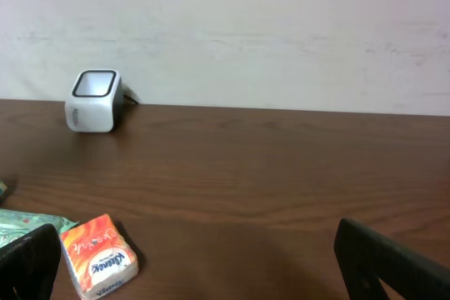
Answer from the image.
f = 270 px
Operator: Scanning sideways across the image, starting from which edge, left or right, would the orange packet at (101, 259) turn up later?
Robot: right
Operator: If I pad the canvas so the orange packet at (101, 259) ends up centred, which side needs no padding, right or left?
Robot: right
